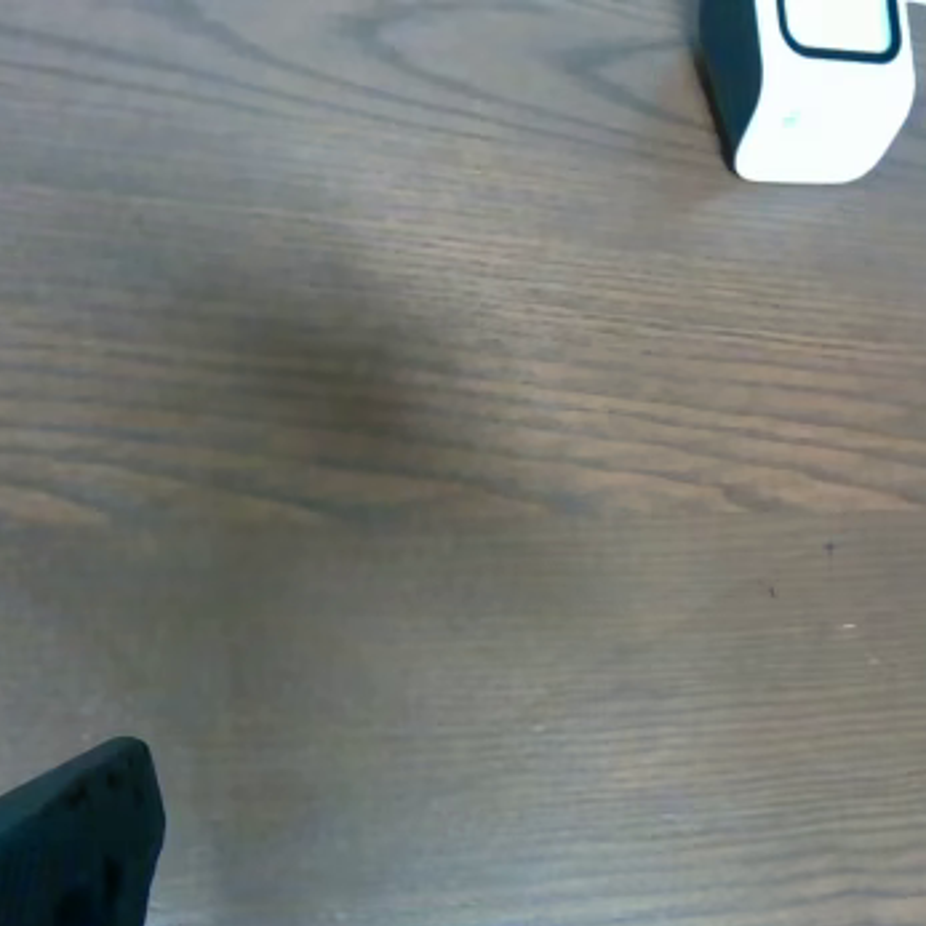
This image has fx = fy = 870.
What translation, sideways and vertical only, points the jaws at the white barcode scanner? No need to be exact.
110 millimetres to the right / 73 millimetres up
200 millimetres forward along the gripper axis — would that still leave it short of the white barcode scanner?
Yes
